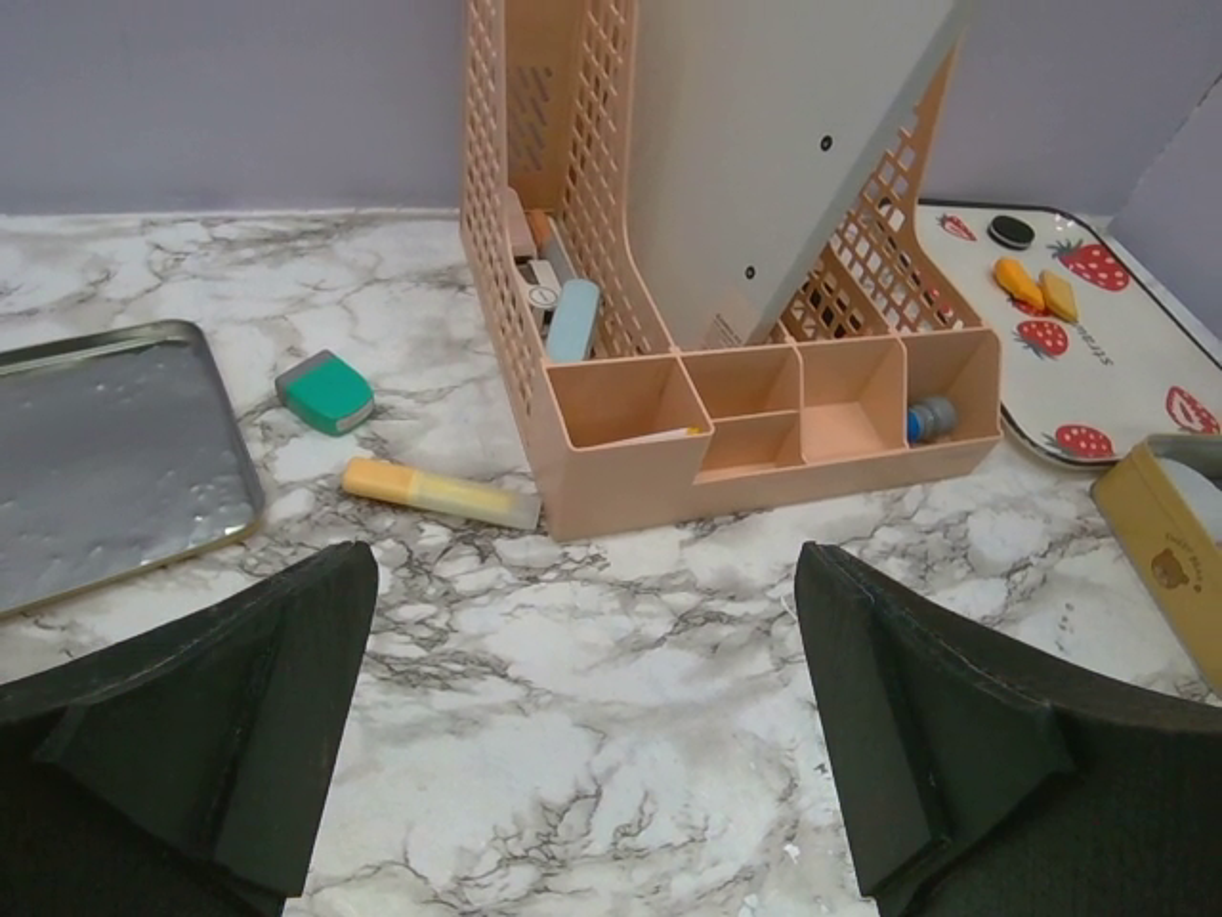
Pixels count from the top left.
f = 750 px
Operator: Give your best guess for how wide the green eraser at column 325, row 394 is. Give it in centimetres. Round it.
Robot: 6 cm
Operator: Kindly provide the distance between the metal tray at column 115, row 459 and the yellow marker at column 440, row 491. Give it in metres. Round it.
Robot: 0.19 m
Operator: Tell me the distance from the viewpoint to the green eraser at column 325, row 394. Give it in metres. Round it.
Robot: 0.47 m
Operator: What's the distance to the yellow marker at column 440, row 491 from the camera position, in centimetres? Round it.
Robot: 44 cm
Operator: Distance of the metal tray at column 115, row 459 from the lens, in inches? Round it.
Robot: 17 in
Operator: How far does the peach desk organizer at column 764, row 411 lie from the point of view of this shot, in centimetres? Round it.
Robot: 51 cm
